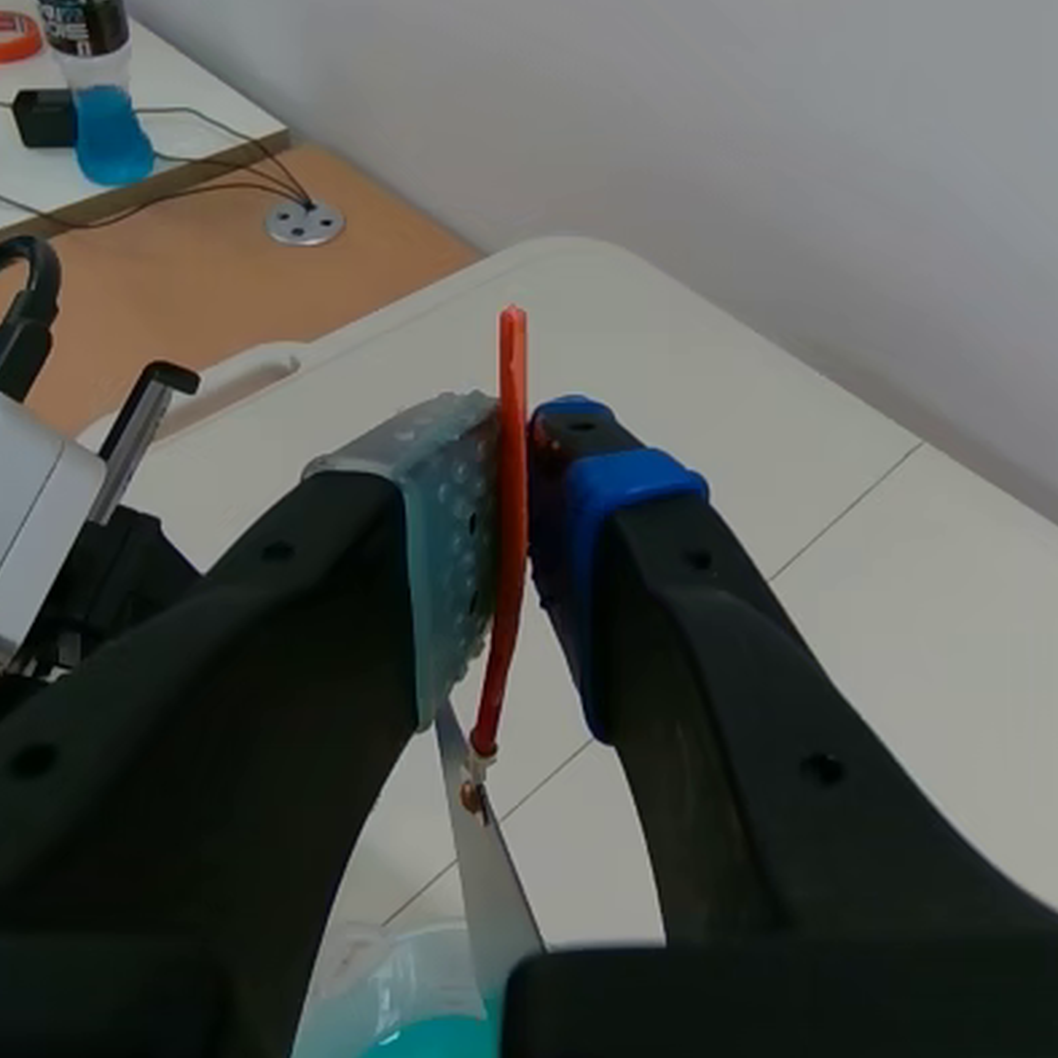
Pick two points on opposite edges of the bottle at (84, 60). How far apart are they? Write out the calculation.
True size ≈ 6.1 cm
Edges: (59, 66), (128, 52)
Size in pixels = √((128 - 59)² + (66 - 52)²) = 70 px
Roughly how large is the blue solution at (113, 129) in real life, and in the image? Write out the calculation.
True size ≈ 8.9 cm
Edges: (111, 86), (116, 182)
Size in pixels = √((116 - 111)² + (182 - 86)²) = 96 px
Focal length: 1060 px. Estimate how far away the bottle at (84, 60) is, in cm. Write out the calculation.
Depth = focal length · true size / size in pixels = 1060 · 6.1 / 70 = 92.4 cm
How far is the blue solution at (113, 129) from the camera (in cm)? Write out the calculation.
Depth = focal length · true size / size in pixels = 1060 · 8.9 / 96 = 98.3 cm
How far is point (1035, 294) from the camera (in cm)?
64.1
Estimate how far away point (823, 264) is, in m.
0.741
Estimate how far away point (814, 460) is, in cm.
56.2
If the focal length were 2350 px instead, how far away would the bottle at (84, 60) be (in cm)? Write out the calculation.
Depth = focal length · true size / size in pixels = 2350 · 6.1 / 70 = 204.8 cm
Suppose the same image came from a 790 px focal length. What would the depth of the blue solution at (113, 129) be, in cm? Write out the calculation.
Depth = focal length · true size / size in pixels = 790 · 8.9 / 96 = 73.2 cm
